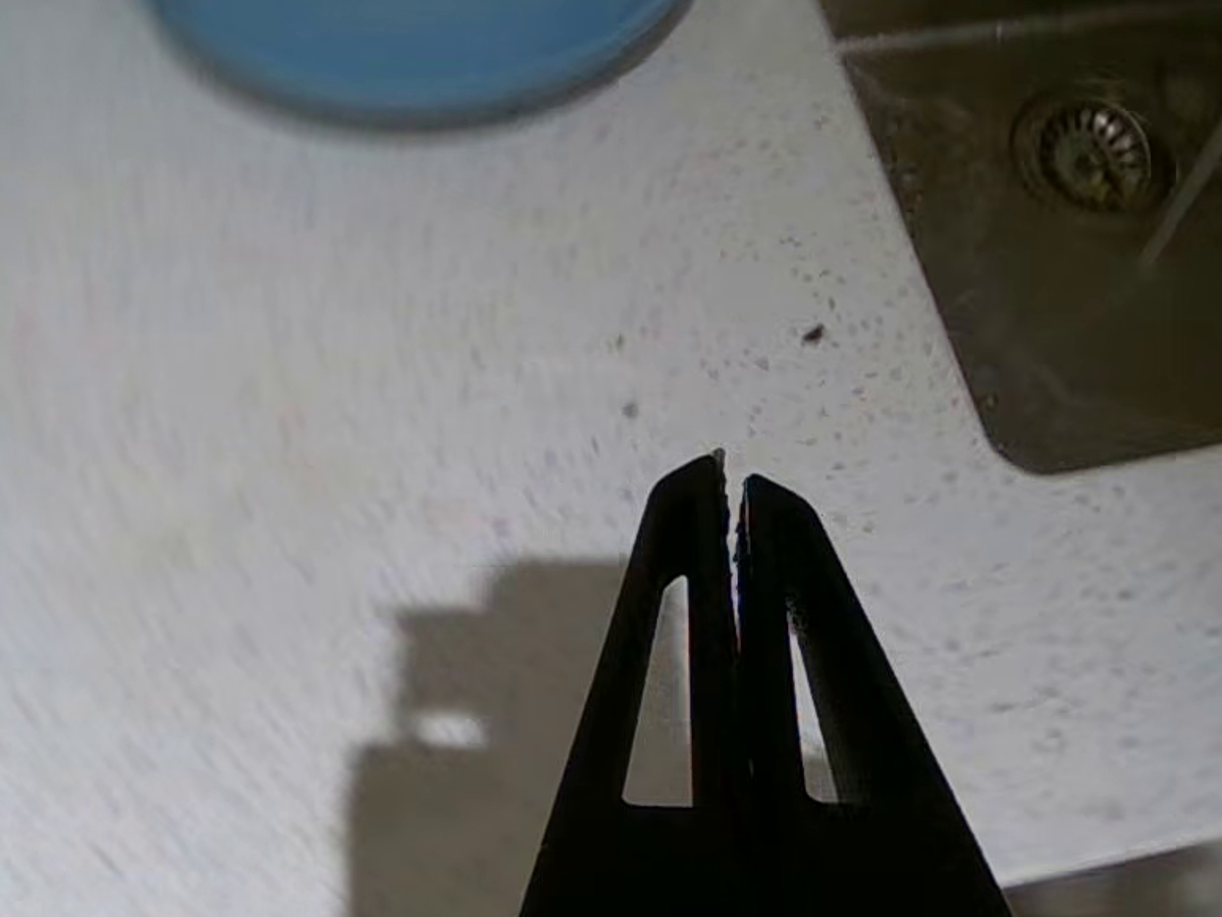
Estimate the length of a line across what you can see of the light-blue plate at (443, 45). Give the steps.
Actual size ≈ 14.6 cm
Opposite edges: (176, 45), (654, 45)
Size in pixels = 654 − 176 = 478 px
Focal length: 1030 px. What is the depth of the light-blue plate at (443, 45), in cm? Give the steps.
Distance = focal length × actual size / size in pixels = 1030 × 14.6 / 478 = 31.5 cm
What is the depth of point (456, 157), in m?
0.305
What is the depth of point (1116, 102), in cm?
34.4
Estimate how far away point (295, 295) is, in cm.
28.2
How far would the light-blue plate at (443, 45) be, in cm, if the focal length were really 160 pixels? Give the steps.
Distance = focal length × actual size / size in pixels = 160 × 14.6 / 478 = 4.9 cm
